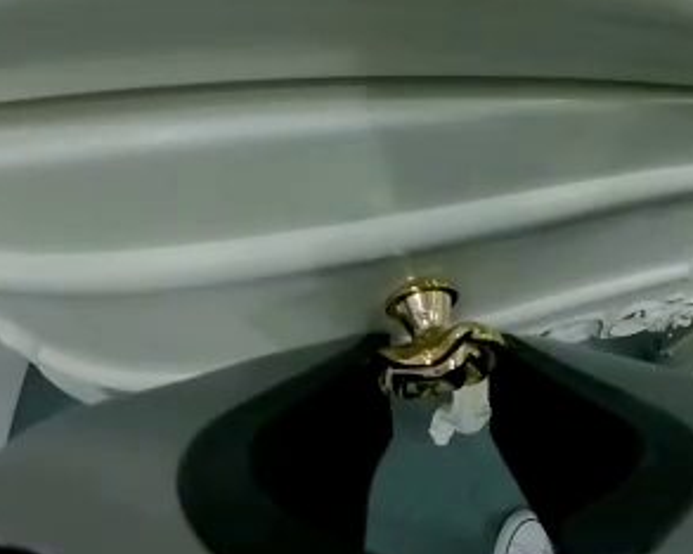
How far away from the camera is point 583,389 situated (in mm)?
64

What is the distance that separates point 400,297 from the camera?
0.100 meters

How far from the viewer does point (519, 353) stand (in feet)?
0.275

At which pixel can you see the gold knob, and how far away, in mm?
[424,316], 100 mm

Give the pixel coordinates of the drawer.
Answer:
(277, 204)

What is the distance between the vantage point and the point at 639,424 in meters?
0.051
